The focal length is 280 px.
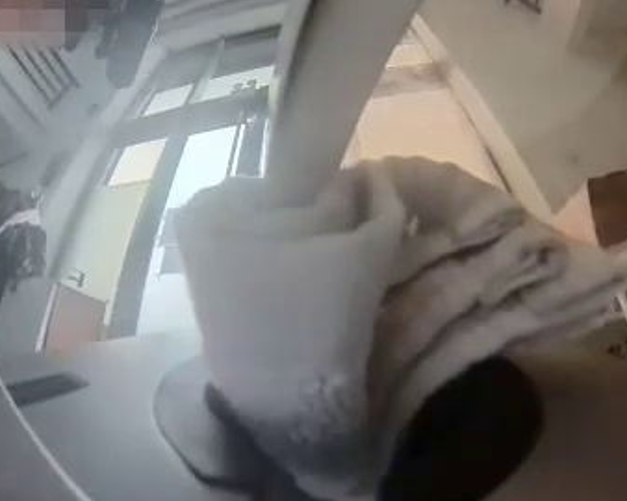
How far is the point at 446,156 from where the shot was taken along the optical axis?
5.901 feet

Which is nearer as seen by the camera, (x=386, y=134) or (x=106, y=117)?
(x=386, y=134)

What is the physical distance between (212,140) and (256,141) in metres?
0.484

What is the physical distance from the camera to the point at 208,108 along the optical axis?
2.482 m

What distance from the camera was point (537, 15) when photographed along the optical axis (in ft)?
5.603

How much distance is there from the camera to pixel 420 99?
6.891 ft

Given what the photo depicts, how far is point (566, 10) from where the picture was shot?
1208mm

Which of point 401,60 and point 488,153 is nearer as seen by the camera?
point 488,153

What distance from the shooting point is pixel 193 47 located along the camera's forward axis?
11.308ft

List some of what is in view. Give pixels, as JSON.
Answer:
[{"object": "leg", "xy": [323, 60]}, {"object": "cloth", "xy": [344, 301]}]

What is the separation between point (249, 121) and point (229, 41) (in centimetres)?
222.5

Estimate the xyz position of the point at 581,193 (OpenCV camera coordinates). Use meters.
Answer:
(0.690, -0.097, 0.532)

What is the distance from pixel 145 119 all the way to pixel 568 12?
4394mm

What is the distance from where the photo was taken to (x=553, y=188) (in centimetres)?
117.3

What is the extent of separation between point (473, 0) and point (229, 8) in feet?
11.449

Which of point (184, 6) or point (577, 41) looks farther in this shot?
point (184, 6)

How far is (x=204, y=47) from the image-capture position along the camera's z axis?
11.121 ft

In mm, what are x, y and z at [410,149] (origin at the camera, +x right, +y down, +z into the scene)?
(723, -726, 1893)
